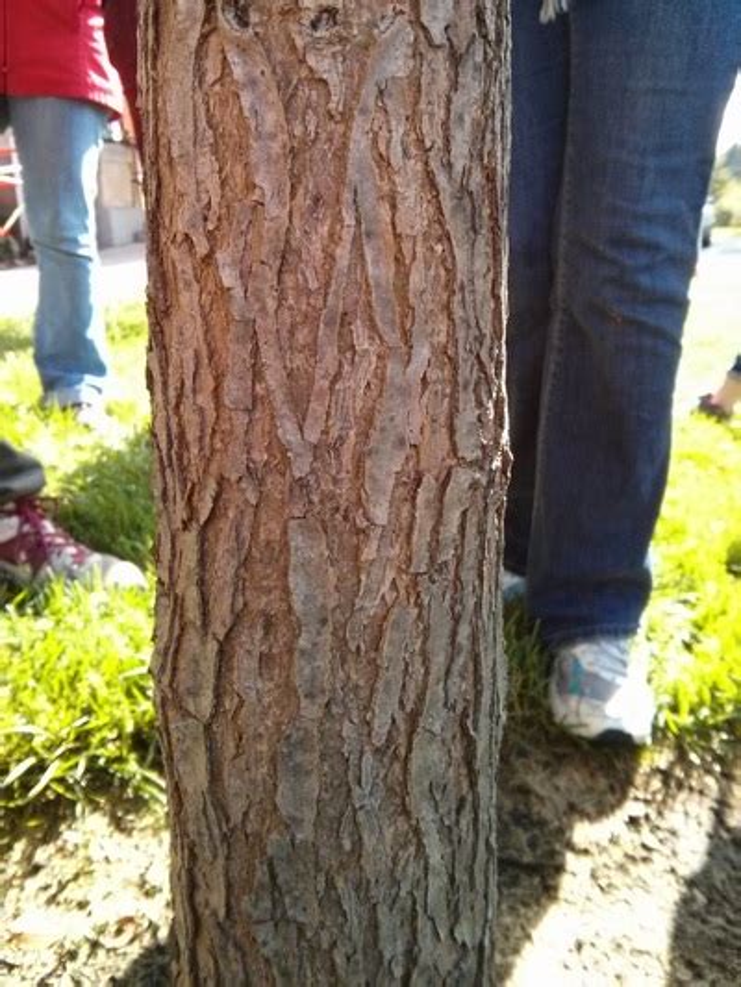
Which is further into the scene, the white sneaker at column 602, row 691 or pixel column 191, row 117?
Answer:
the white sneaker at column 602, row 691
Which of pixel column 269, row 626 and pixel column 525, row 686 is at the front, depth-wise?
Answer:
pixel column 269, row 626
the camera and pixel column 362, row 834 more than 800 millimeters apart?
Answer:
yes
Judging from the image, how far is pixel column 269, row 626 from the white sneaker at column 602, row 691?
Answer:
approximately 510 millimeters
